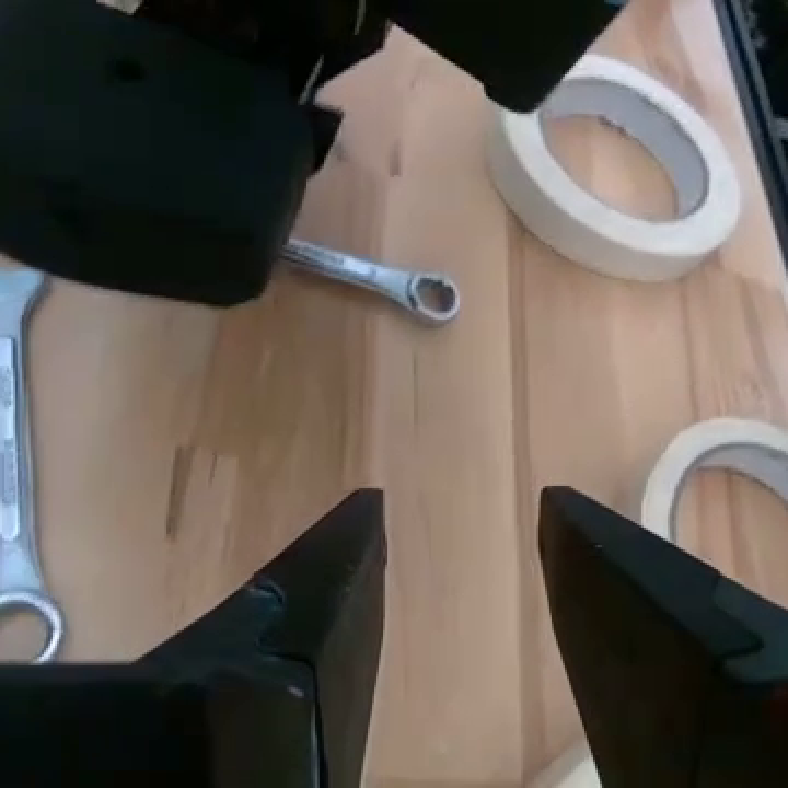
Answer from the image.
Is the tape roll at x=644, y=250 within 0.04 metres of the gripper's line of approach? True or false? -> False.
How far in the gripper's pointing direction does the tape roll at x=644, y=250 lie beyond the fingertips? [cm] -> 17.9 centimetres.
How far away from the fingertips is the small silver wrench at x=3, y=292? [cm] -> 16.4 centimetres.
